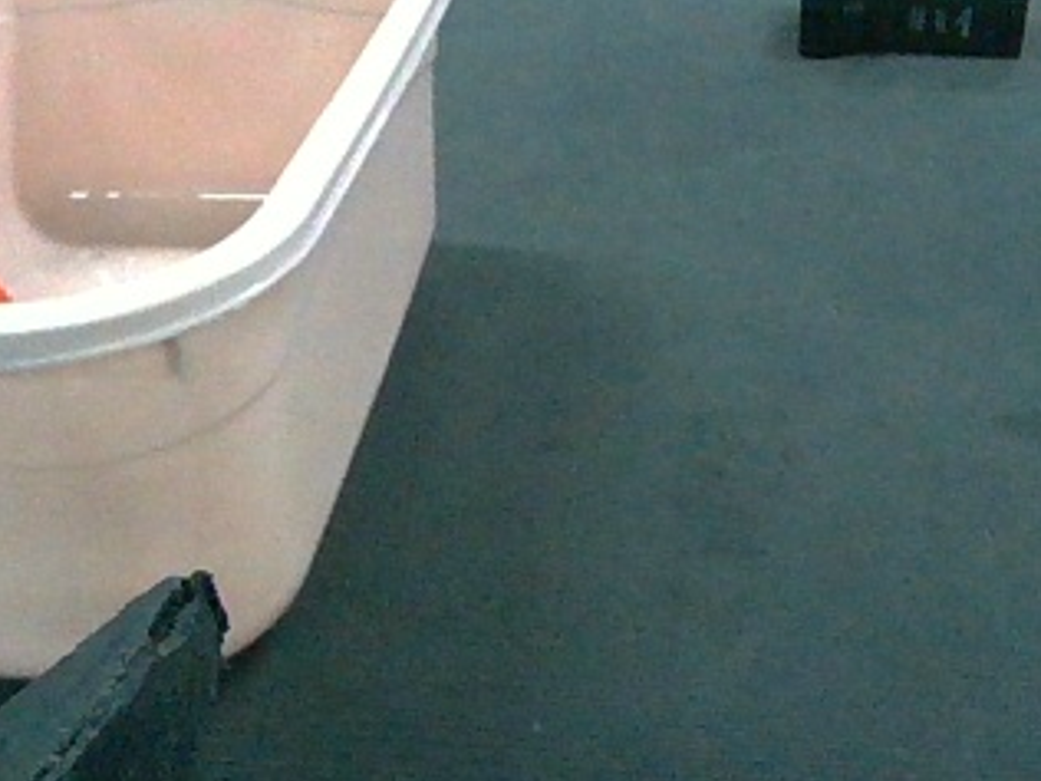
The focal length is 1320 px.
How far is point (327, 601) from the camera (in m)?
0.408
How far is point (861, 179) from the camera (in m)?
0.671
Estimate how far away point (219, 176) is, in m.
0.584
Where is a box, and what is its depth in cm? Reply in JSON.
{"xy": [910, 11], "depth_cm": 81.4}
